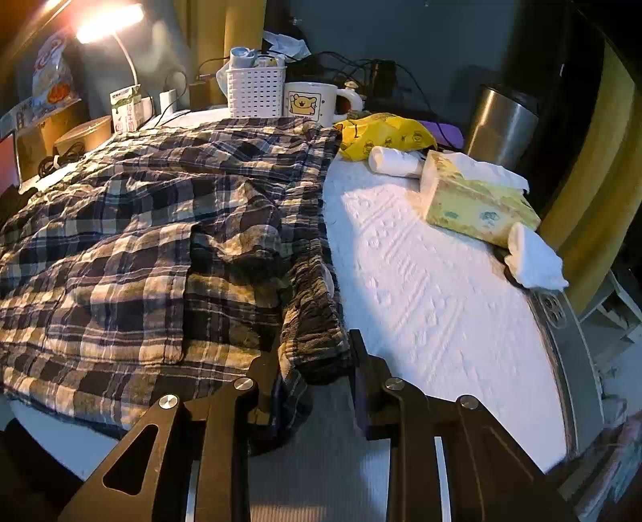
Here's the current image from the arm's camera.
Depth to the point at [226, 229], please.
about 13.9cm
From the camera's viewpoint, is the white slotted basket closer in than the point at [162, 363]? True or false?
false
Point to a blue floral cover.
I'd need a view that shows the blue floral cover, and this one doesn't.
Does the photo show a white quilted table cover? True or false?
true
Between the point at [277, 96] and the point at [450, 212], what's the distance?
about 33.2cm
What's the camera depth reading for the bear?
about 34.1cm
is there a yellow tissue box here
True or false?
true
